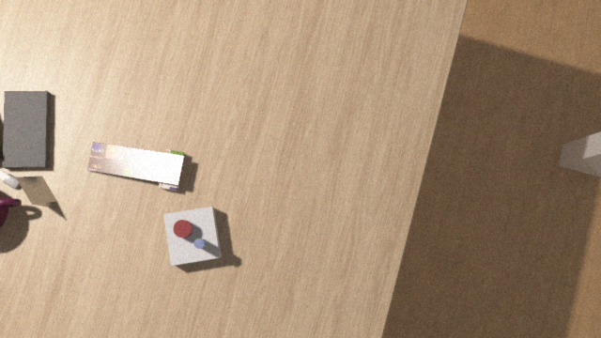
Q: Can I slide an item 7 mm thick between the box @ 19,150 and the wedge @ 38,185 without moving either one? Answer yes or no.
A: yes
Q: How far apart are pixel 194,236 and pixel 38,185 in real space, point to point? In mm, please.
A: about 280 mm
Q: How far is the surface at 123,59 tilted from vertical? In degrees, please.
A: about 90 deg
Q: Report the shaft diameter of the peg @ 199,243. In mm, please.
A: about 16 mm
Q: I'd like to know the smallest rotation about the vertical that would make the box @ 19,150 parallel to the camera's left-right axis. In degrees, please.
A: about 89 deg
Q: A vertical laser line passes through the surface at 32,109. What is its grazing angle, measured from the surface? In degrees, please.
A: about 90 deg
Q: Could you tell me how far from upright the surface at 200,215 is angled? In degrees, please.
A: about 90 deg
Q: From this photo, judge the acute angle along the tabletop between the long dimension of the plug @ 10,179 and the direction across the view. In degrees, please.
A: about 31 deg
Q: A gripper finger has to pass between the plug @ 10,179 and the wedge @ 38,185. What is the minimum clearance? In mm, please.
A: about 17 mm
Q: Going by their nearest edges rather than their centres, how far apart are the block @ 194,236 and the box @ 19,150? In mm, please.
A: about 220 mm
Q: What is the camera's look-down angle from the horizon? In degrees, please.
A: about 83 deg
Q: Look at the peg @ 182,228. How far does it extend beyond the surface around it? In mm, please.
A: about 28 mm
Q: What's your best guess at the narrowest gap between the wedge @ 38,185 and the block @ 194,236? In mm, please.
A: about 190 mm
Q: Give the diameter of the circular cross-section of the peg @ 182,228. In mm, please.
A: about 30 mm
